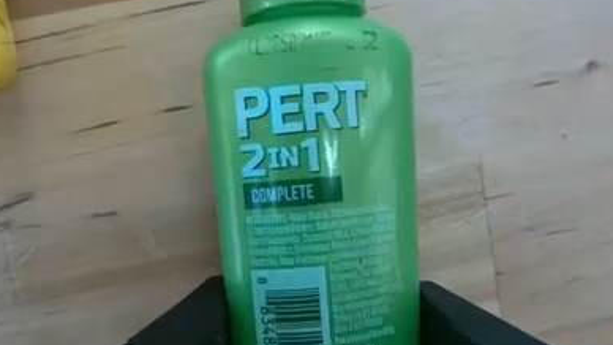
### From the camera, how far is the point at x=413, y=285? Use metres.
That's 0.091 m.

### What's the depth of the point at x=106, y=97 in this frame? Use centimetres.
The camera is 10.7 cm from the point at x=106, y=97.

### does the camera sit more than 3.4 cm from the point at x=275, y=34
Yes

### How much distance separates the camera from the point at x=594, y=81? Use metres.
About 0.123 m from the camera.

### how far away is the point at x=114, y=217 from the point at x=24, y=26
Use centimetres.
Just about 4.3 cm.

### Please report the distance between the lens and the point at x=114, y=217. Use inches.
Roughly 4.3 in.

